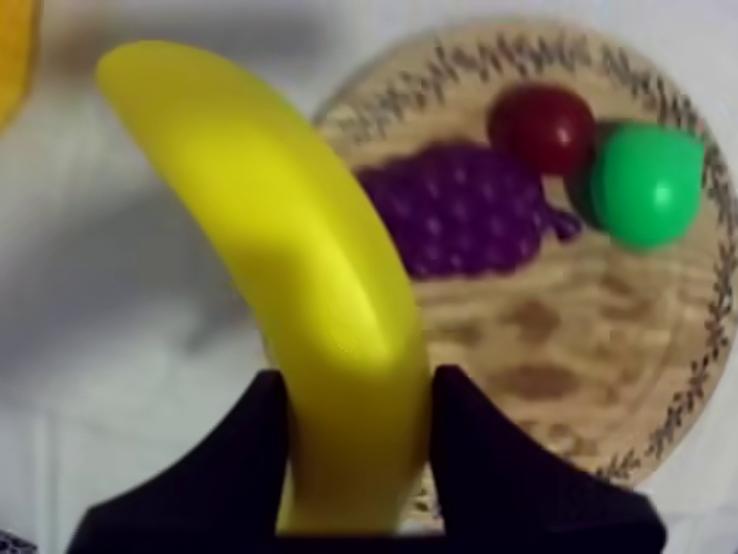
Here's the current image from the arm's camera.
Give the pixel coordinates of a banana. (298, 282)
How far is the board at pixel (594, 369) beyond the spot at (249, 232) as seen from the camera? 24.6 cm
